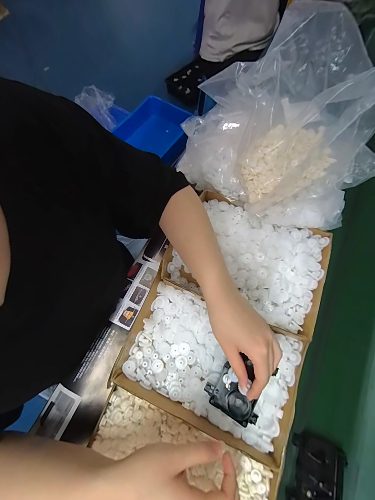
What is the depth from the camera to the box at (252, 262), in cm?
42.3
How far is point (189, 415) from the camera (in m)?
0.355
